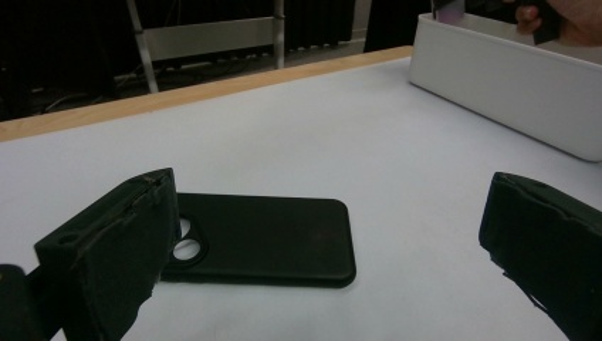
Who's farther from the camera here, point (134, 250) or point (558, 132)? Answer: That would be point (558, 132).
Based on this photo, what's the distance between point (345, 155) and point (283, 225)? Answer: I'd say 12.4 cm.
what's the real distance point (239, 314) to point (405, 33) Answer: ~148.0 cm
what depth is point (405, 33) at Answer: It's roughly 138.3 cm from the lens.
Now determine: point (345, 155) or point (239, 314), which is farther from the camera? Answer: Point (345, 155) is further.
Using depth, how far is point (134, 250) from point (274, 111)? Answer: That's roughly 33.4 cm.
